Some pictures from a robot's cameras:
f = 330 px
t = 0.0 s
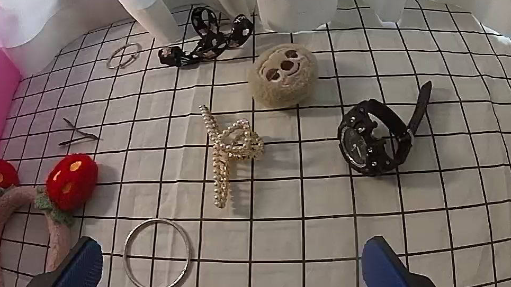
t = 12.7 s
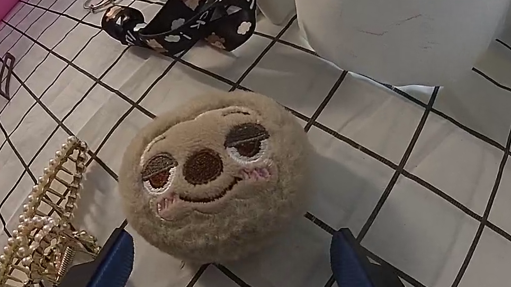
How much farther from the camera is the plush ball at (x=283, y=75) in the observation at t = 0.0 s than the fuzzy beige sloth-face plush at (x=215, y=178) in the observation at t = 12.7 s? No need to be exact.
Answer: 200 mm
